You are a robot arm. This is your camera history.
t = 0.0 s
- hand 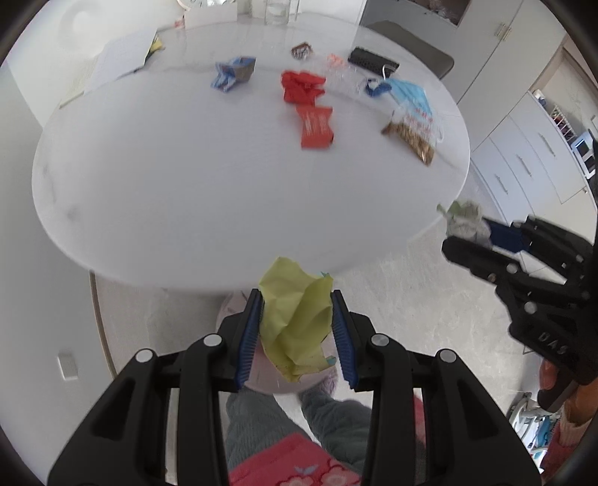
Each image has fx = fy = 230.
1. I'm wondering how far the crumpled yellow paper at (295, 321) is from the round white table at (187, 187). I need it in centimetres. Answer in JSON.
{"result_cm": 23.0}
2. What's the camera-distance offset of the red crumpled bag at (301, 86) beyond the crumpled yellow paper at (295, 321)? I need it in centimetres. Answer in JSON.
{"result_cm": 20.2}
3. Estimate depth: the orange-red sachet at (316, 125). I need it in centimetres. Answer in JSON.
{"result_cm": 28.9}
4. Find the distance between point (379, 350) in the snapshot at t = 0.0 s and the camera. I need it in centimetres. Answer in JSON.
{"result_cm": 7.0}
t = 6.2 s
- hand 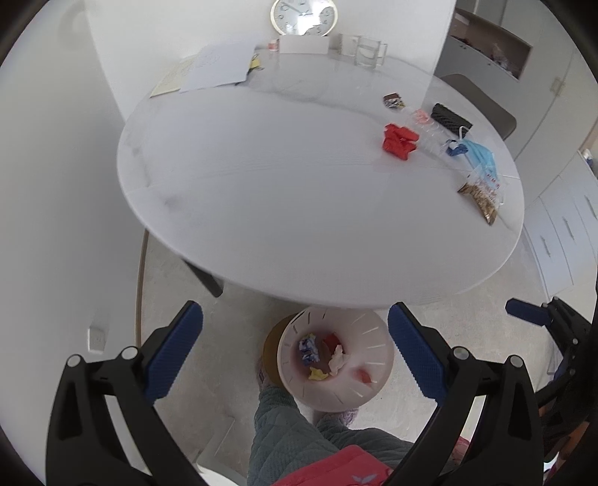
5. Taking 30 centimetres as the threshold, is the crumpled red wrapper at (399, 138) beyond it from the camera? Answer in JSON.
{"result": true}
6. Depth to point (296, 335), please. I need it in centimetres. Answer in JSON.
{"result_cm": 57.5}
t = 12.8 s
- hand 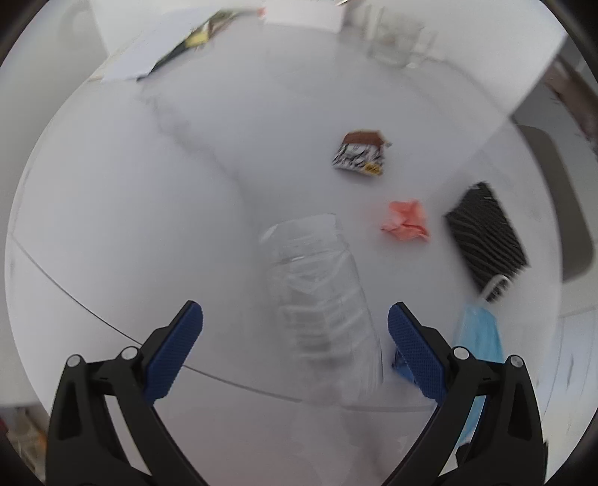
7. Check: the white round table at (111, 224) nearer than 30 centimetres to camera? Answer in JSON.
{"result": true}
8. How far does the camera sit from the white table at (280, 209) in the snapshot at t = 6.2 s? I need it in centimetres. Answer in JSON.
{"result_cm": 32.0}
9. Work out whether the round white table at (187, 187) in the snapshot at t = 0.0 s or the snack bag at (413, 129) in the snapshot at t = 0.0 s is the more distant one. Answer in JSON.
{"result": "snack bag"}
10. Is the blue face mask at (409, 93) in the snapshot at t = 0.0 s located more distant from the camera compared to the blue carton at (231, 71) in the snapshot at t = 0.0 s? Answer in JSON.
{"result": true}
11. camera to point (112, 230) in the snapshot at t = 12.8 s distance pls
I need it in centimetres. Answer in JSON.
{"result_cm": 18.5}
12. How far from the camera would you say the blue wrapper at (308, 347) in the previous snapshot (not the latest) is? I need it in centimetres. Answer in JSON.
{"result_cm": 63.3}
